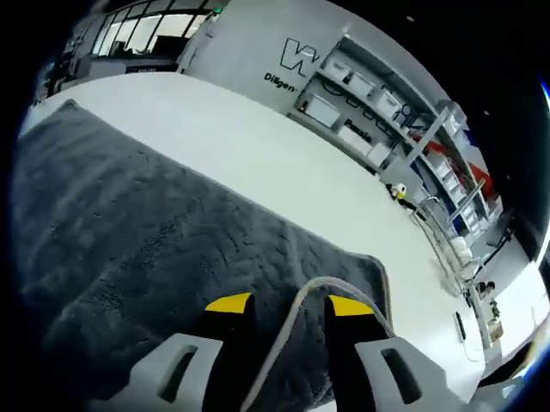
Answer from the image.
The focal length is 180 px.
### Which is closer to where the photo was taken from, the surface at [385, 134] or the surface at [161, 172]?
the surface at [161, 172]

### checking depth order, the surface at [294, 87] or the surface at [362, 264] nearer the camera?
The surface at [362, 264], it seems.

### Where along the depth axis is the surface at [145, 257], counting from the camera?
Estimated at 0.103 m.

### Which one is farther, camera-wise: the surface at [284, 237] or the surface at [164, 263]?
I think the surface at [284, 237].

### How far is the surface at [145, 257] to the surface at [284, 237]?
About 0.141 m, straight-line.

